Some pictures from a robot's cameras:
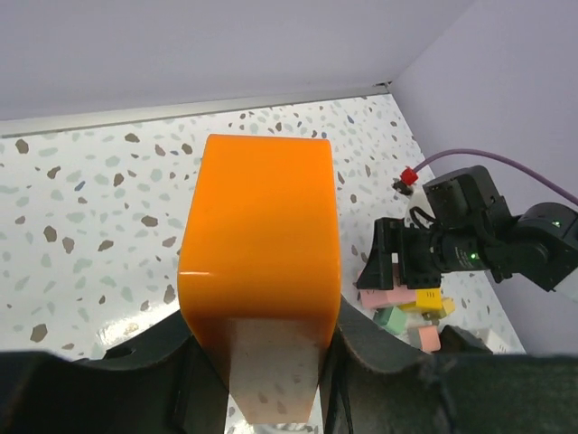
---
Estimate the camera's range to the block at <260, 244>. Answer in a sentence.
I'd say 2.9 in.

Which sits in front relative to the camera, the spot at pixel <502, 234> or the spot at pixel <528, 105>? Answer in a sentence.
The spot at pixel <502, 234> sits closer.

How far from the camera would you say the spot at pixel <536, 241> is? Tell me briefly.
Estimated at 13.3 in.

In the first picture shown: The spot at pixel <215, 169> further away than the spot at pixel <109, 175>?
No

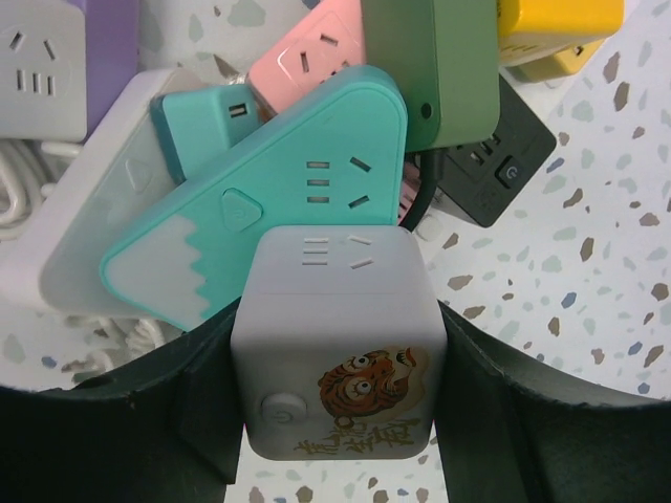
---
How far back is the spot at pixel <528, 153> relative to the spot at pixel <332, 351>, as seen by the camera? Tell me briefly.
4.1 in behind.

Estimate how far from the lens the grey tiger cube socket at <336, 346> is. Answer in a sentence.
It's roughly 4.0 in from the lens.

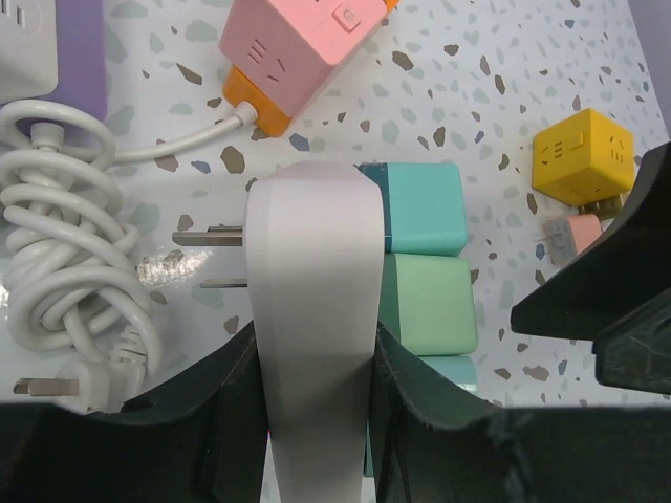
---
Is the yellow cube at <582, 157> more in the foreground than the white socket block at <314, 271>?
No

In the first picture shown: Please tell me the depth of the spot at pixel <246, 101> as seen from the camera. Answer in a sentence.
It's roughly 24.5 in from the lens.

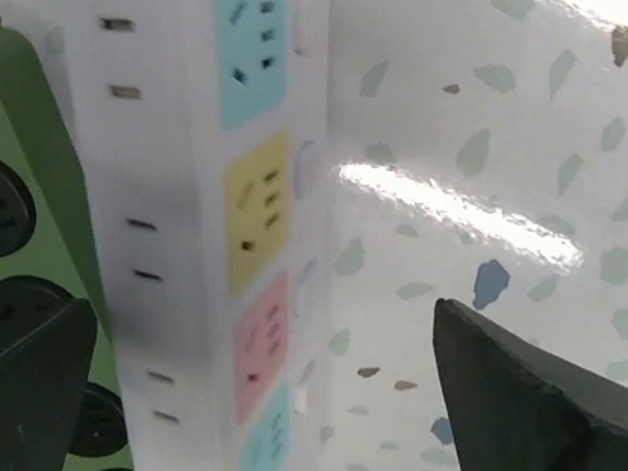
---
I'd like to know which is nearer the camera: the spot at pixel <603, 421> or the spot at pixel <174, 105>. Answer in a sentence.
The closer one is the spot at pixel <603, 421>.

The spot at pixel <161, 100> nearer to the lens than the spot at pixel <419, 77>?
Yes

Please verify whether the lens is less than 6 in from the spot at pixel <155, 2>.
Yes

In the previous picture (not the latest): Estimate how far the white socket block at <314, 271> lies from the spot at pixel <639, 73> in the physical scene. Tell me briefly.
Around 24.6 in.

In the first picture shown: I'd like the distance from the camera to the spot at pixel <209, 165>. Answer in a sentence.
The depth is 3.5 in.

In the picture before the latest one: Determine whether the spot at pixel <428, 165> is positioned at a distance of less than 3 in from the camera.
No

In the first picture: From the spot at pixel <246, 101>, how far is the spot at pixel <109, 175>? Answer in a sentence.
My estimate is 10.6 in.

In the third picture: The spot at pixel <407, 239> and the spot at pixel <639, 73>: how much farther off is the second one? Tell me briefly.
About 13.8 in further away.

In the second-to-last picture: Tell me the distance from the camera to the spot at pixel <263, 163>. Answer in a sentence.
It's about 10.6 in away.

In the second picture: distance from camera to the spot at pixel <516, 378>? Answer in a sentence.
The spot at pixel <516, 378> sits about 3.1 in away.

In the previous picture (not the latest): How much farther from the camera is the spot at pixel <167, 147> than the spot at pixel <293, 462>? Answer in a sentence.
Depth difference is 4.5 in.

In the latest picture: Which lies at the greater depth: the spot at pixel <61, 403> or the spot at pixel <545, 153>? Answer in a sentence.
The spot at pixel <545, 153> is farther.

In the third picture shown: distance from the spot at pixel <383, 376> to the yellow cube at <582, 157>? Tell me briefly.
About 13.1 in, straight-line.

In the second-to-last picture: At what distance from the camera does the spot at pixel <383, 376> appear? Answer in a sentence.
That's 3.6 in.

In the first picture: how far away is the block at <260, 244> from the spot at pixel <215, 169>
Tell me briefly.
approx 1.0 in

